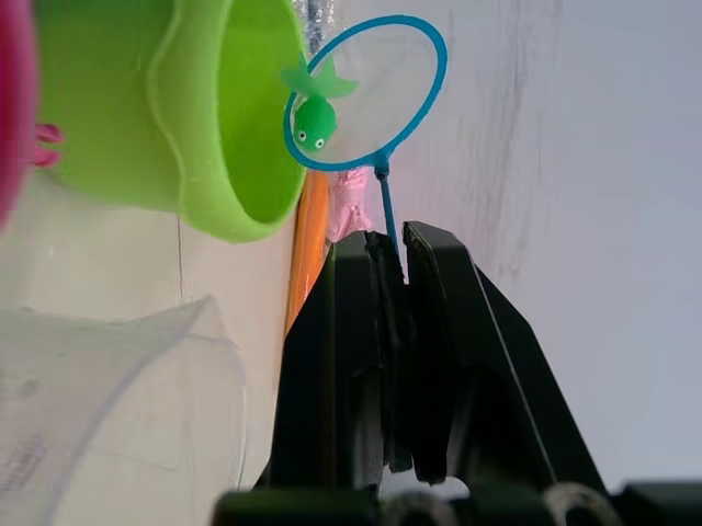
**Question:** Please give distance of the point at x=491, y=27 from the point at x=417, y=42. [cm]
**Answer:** 51.9 cm

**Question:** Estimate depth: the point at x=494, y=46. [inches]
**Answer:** 23.9 in

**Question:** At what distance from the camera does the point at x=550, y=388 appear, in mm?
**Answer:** 60 mm

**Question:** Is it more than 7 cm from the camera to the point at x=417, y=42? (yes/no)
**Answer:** yes

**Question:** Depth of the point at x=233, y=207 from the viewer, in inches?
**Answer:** 6.5 in

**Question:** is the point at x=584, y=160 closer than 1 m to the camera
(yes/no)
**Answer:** yes

